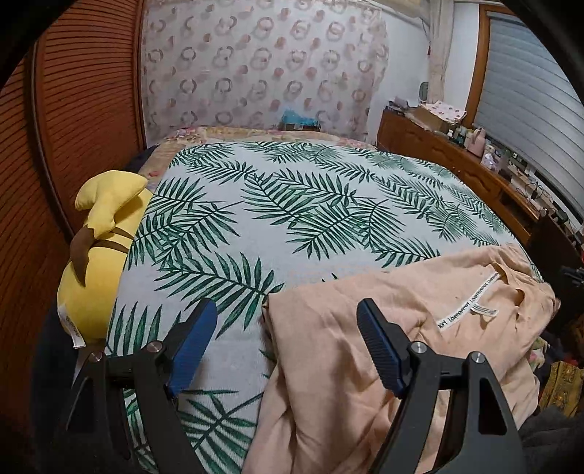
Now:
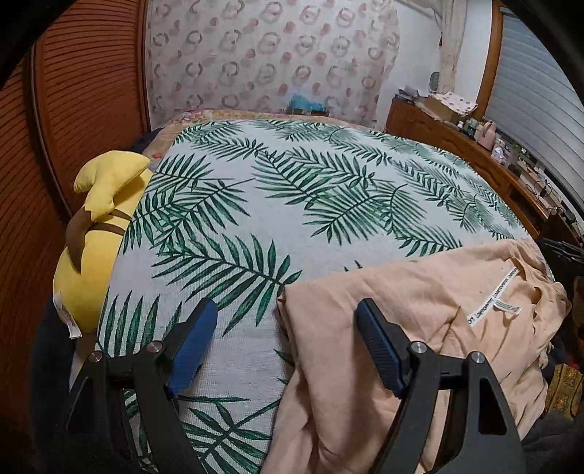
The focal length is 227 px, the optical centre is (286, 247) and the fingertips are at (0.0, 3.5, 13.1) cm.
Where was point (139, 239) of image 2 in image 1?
[143, 256]
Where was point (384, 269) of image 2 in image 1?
[358, 279]
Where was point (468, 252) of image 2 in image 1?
[445, 260]
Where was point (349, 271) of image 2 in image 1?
[326, 282]
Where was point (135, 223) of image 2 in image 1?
[137, 242]
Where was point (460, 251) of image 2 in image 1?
[437, 259]
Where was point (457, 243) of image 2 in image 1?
[434, 253]
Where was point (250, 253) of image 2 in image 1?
[239, 269]
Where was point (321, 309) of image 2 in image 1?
[301, 314]
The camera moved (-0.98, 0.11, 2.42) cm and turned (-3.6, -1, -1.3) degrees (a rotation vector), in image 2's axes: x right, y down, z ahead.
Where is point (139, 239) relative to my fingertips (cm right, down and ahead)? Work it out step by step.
Match in image 1: (143, 256)
Lens distortion: too large to triangulate
Depth ≈ 15.5 cm
Right of the camera ≈ -11.8 cm
Down from the camera ≈ -0.6 cm
Offset = (right, down, depth) − fingertips = (-11.8, -0.6, 15.5) − (0.0, 3.5, 13.1) = (-11.8, -4.1, 2.4) cm
Would the fingertips close on that exact spot? no
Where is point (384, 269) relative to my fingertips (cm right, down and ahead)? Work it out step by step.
Match in image 1: (358, 279)
Lens distortion: too large to triangulate
Depth ≈ 14.2 cm
Right of the camera ≈ 6.6 cm
Down from the camera ≈ 1.5 cm
Offset = (right, down, depth) − fingertips = (6.6, 1.5, 14.2) − (0.0, 3.5, 13.1) = (6.6, -2.0, 1.1) cm
Would the fingertips close on that exact spot? no
